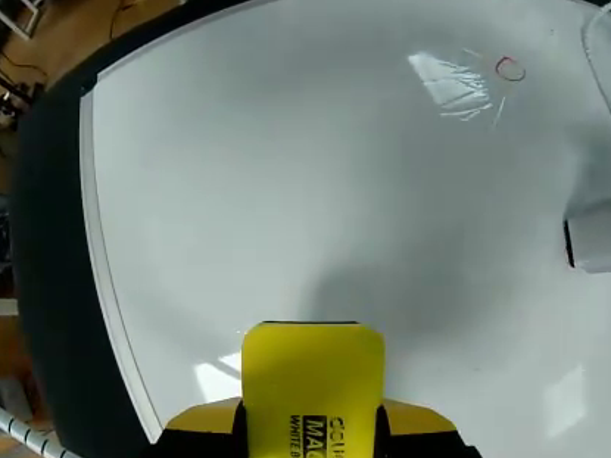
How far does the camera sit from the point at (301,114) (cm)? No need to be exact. 21 centimetres
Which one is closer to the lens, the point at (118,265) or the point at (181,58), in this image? the point at (118,265)
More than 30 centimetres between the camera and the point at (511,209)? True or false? false
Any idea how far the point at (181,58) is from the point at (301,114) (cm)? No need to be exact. 13 centimetres
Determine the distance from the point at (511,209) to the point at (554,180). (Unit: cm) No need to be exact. 6 centimetres
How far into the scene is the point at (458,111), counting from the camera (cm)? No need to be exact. 20 centimetres
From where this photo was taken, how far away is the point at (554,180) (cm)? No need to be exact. 19 centimetres
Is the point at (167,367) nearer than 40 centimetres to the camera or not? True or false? true
